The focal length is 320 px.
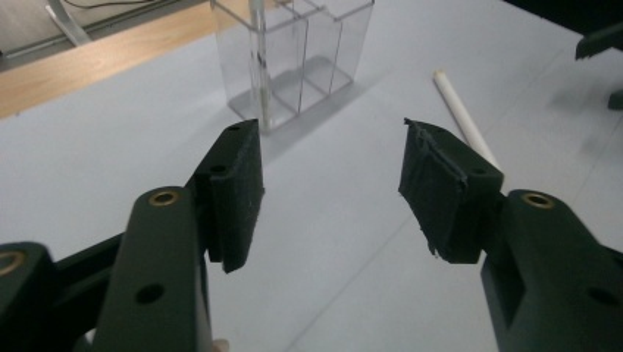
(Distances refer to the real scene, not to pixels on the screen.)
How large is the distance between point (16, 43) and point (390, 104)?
163.4 centimetres

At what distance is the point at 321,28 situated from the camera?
24.0 centimetres

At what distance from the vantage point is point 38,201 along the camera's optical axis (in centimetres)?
23.0

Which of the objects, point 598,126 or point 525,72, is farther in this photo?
point 525,72

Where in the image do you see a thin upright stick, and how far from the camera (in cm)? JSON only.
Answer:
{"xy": [259, 66], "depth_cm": 22.7}

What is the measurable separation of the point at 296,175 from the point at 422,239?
0.110 m

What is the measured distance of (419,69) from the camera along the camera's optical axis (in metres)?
0.362

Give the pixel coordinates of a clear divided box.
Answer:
[294, 56]

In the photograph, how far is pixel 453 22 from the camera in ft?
1.420

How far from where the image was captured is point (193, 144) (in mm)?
273

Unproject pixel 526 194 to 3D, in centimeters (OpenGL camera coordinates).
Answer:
(5.3, -0.4, -7.7)

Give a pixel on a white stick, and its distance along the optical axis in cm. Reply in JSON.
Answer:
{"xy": [462, 116], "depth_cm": 30.9}

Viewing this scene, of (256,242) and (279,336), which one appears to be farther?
(256,242)

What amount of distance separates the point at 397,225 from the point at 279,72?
0.482 ft

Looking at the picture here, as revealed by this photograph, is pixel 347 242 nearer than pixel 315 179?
Yes

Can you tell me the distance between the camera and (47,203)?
0.230m

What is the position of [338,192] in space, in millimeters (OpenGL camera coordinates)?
(22, -13, -257)

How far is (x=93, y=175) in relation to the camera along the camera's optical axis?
24.7 cm

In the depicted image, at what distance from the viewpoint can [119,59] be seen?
359mm

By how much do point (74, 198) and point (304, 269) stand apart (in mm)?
178
